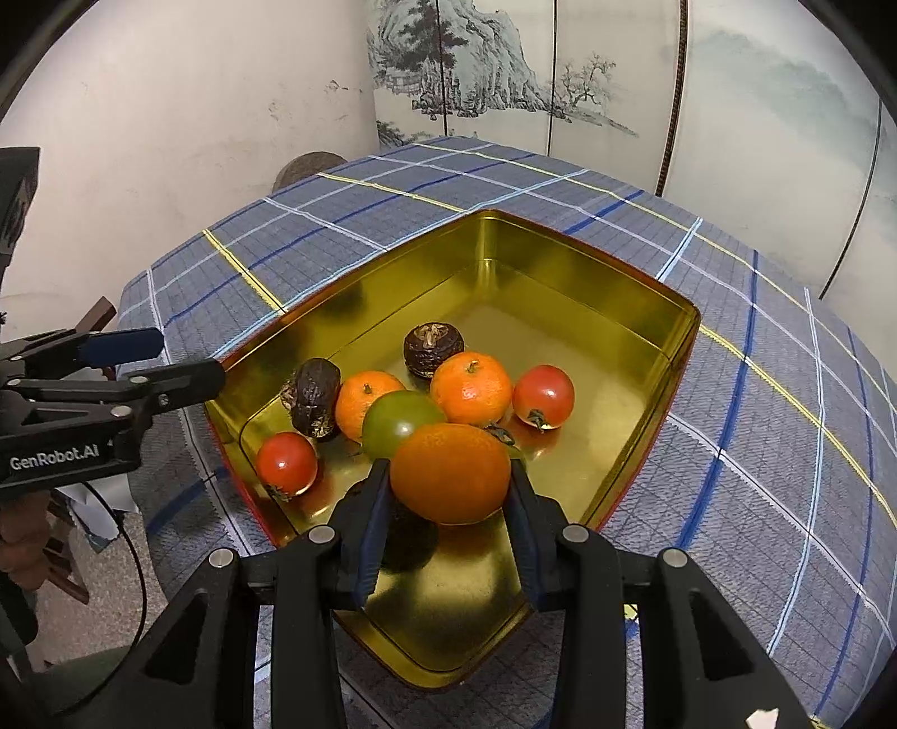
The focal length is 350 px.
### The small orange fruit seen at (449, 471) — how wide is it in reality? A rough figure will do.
37 millimeters wide.

